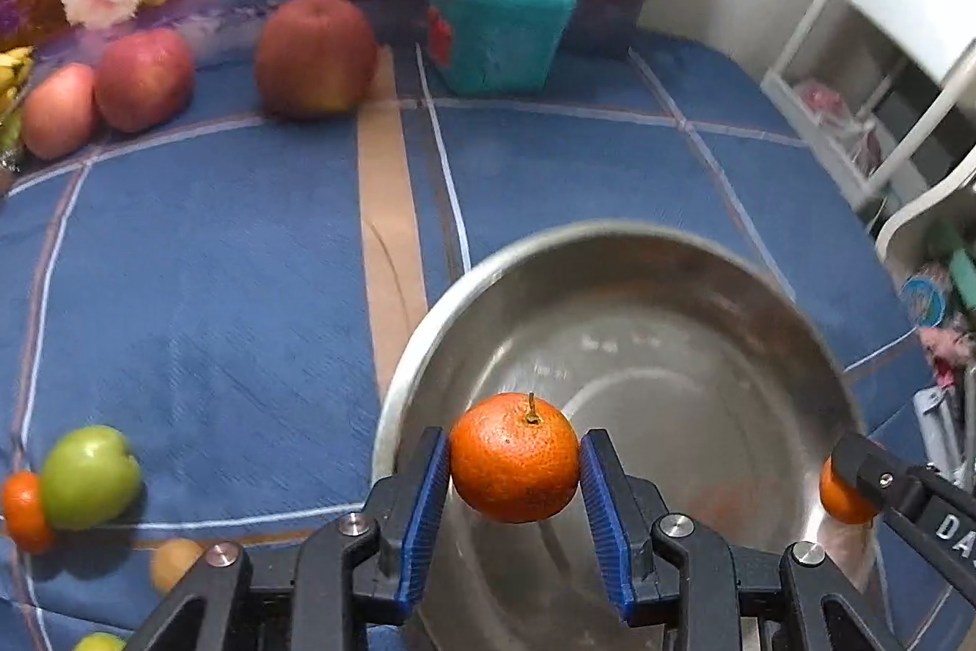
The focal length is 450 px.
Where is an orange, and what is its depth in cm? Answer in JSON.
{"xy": [511, 448], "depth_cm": 10.8}
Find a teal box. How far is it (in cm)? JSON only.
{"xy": [495, 31], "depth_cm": 22.8}
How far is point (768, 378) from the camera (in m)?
0.211
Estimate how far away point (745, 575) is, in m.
0.064
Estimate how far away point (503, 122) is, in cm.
26.1
